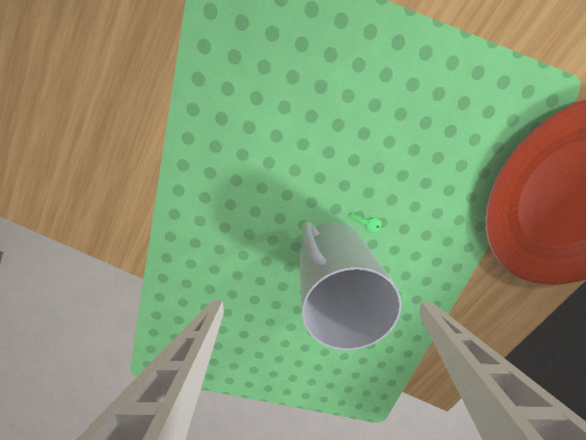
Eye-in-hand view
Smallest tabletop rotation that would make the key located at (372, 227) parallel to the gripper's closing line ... 25°
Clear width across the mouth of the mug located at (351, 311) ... 9.2 cm
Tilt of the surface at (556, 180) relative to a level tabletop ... 0°
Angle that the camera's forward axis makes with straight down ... 21°
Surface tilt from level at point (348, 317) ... 89°
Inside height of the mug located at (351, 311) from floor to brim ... 12.2 cm
